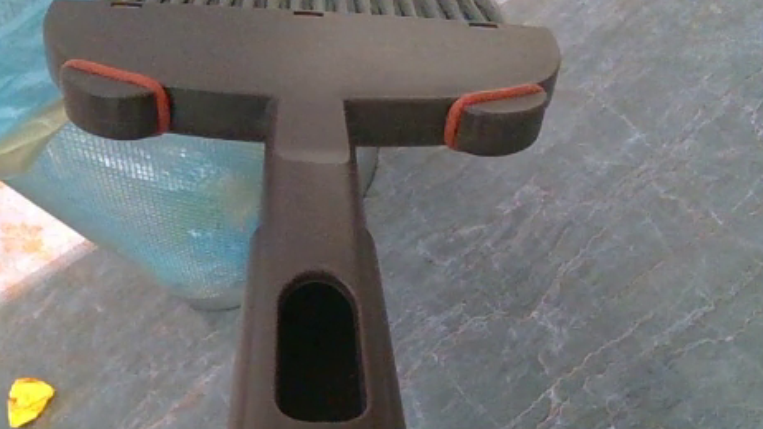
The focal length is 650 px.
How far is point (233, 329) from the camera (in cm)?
46.0
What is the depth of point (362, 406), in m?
0.084
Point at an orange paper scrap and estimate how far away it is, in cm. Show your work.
Location: (28, 393)
Endpoints: (30, 378), (30, 421)
Apparent span = 421 - 378 = 43 px
Real span ≈ 3.6 cm
Depth = focal length × real span / apparent span = 650 × 3.6 / 43 = 54.4 cm
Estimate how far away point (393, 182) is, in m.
0.456
